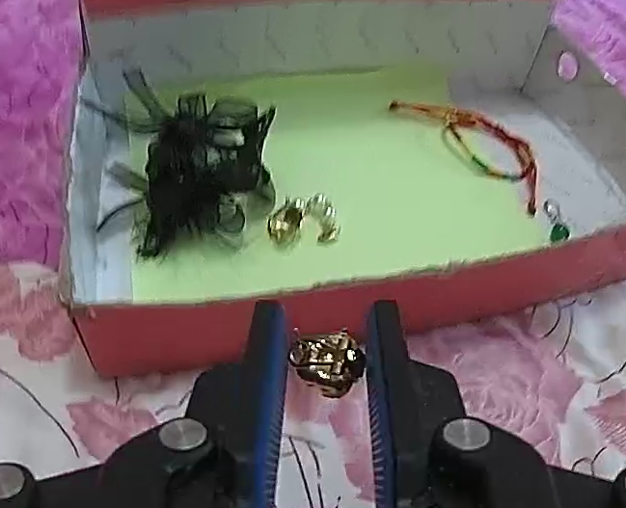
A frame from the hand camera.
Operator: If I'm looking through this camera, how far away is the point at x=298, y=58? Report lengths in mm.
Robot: That's 313 millimeters.
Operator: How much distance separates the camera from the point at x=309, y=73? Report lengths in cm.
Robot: About 32.3 centimeters.
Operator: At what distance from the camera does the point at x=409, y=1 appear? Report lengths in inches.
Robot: I'd say 11.6 inches.
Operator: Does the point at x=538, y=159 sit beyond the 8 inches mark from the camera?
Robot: yes
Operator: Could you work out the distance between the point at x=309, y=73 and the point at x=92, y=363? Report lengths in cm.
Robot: Best guess: 20.1 centimeters.
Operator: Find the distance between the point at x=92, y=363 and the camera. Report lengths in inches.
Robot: It's 8.1 inches away.
